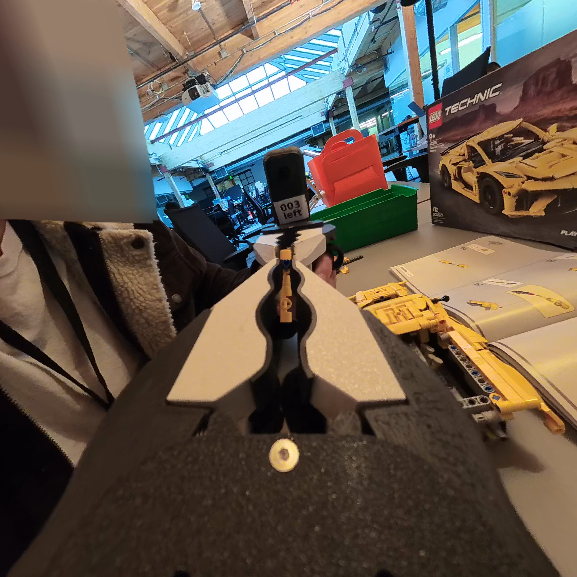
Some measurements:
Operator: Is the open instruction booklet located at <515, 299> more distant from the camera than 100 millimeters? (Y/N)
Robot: Y
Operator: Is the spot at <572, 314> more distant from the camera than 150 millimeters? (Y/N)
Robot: Y
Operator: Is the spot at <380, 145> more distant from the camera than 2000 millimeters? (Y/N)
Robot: Y
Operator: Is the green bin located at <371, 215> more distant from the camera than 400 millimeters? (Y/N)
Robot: Y
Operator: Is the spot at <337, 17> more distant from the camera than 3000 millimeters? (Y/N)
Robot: Y
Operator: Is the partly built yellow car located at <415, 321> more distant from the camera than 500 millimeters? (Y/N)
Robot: N
